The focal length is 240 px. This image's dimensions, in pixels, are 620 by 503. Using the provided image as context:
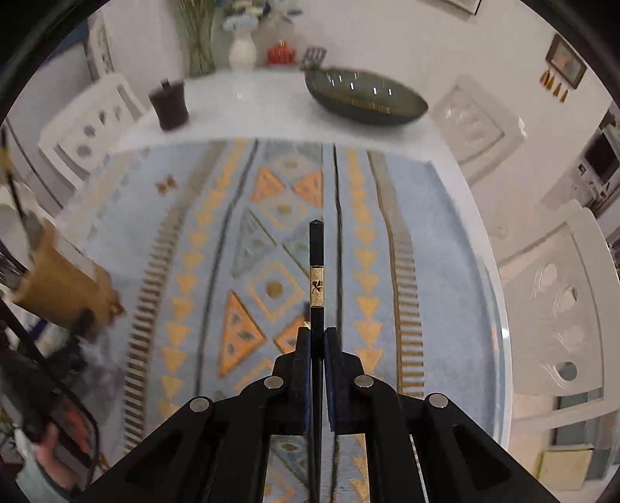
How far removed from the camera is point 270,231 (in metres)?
0.27

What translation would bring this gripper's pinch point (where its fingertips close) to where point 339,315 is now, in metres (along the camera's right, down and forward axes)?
(0.026, 0.004, 0.104)

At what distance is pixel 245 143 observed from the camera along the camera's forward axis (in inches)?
13.75

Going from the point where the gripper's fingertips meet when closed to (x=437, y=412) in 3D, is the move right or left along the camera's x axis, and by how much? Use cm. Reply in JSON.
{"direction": "right", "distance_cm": 3.8}

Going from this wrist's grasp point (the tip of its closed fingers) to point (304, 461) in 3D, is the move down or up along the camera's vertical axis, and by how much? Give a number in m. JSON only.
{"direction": "down", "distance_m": 0.133}

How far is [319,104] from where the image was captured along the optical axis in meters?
0.44

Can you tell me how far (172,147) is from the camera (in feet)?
1.12

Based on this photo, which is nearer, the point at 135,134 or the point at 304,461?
the point at 304,461

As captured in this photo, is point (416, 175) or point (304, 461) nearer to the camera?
point (304, 461)

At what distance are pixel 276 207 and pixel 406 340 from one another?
0.705 ft

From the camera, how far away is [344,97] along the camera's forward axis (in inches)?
16.77

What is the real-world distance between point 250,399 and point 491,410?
30.1cm

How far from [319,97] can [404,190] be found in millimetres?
249

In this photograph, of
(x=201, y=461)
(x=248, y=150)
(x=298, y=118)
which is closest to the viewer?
(x=201, y=461)

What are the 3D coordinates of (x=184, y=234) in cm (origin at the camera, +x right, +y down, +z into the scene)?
(-15.3, -4.9, 25.6)

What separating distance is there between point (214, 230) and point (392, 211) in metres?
0.23

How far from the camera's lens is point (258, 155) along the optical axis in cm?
33.6

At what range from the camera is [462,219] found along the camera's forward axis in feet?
1.03

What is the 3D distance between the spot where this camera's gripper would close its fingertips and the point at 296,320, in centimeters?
10.0

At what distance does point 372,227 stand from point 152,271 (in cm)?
27.0

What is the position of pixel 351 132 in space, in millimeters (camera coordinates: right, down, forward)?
(76, -270, 391)

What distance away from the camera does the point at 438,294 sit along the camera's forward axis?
25.2 centimetres

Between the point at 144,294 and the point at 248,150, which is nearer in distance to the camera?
the point at 144,294

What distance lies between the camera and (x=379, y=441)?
0.163 feet

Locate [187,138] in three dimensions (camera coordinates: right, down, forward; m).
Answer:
(-0.236, -0.259, 0.356)

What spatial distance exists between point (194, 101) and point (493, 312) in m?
0.76

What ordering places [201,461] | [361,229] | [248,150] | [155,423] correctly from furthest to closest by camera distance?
1. [248,150]
2. [361,229]
3. [155,423]
4. [201,461]
